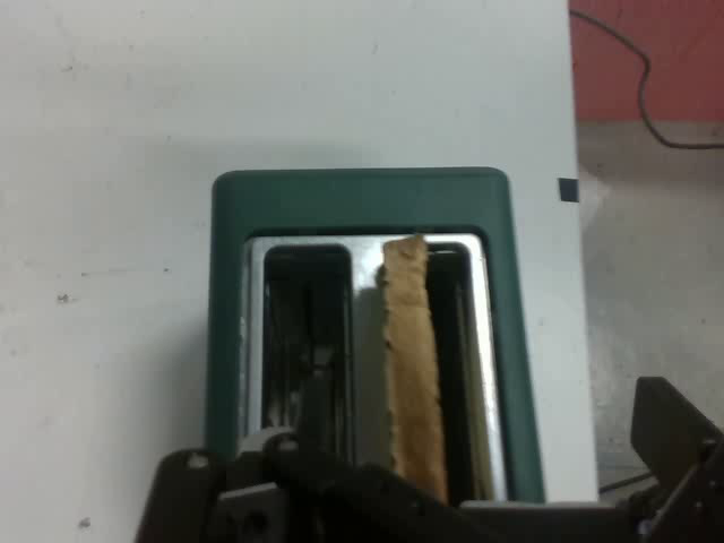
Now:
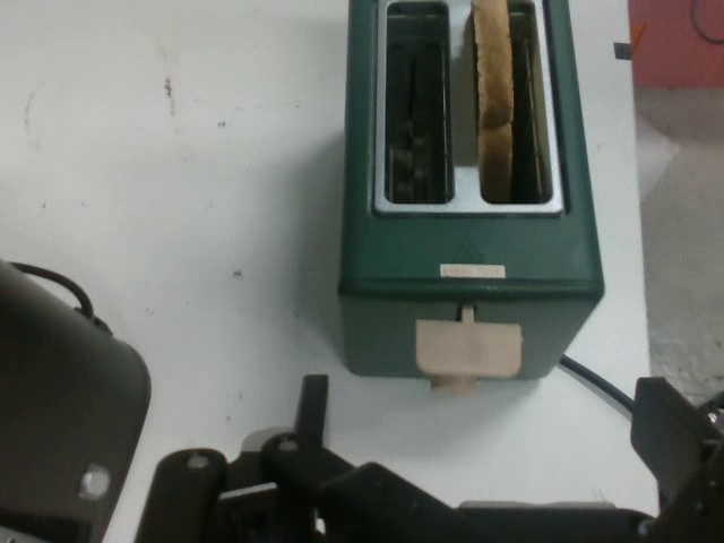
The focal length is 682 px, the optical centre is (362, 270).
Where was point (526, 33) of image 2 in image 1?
[458, 275]
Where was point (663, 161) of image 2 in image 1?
[595, 203]
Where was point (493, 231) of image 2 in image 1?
out of view
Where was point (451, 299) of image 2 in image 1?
out of view
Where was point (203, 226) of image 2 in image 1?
[35, 453]
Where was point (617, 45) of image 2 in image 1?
[562, 181]
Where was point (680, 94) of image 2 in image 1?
[610, 129]
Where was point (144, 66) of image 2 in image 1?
out of view
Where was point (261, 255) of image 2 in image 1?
[116, 493]
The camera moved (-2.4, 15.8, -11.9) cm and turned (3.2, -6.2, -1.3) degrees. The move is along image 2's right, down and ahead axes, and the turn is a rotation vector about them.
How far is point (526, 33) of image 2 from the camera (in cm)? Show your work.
Match in image 1: (458, 275)
Lens distortion: small
Corrected for the turn = (458, 275) rotated by (-3.2, 6.2, 1.3) degrees = (534, 317)
Shift in y = 317 - 33 = 284 px
Pixels from centre = 317 - 270 = 47 px
Depth = (focal length * move down - pixels from centre * move ahead) / shift = (682 * 15.8 - 47 * (-11.9)) / 284 = (10775.6 - (-559.3)) / 284 = 11334.9 / 284 = 39.9 cm
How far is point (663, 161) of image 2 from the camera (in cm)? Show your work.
Match in image 1: (595, 203)
Lens distortion: small
Corrected for the turn = (595, 203) rotated by (-3.2, 6.2, 1.3) degrees = (681, 246)
Shift in y = 246 - 161 = 85 px
Pixels from centre = 246 - 270 = -24 px
Depth = (focal length * move down - pixels from centre * move ahead) / shift = (682 * 15.8 - (-24) * (-11.9)) / 85 = (10775.6 - 285.6) / 85 = 10490 / 85 = 123.4 cm
